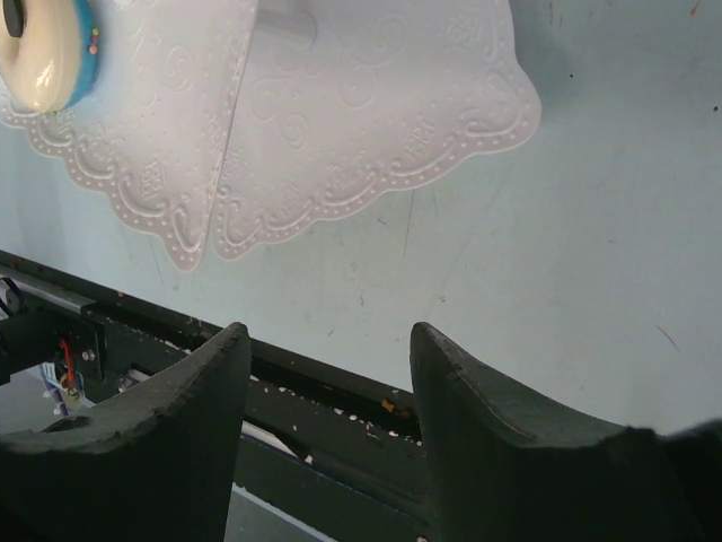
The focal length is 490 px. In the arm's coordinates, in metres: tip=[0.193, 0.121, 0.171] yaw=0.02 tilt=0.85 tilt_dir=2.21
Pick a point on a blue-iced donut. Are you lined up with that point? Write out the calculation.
Blue-iced donut: at (45, 34)
Where the gripper would land, going straight down: (489, 246)
Offset right in the image: about -0.151 m
Offset up in the image: about 0.107 m
Image right, in the arm's axes = (cos(yaw), sin(yaw)) = (cos(0.02), sin(0.02)) = (1.000, 0.020)
Image up, in the arm's axes = (-sin(yaw), cos(yaw)) = (-0.020, 1.000)
Move = offset right * image right + offset up * image up = -0.151 * (1.000, 0.020) + 0.107 * (-0.020, 1.000) = (-0.153, 0.104) m
Goal = tip + move = (0.193, 0.121) + (-0.153, 0.104) = (0.040, 0.225) m
Length of the move = sqrt((-0.153)^2 + 0.104^2) = 0.185 m
Lined up (within 0.02 m)? 0.185 >= 0.02, so no
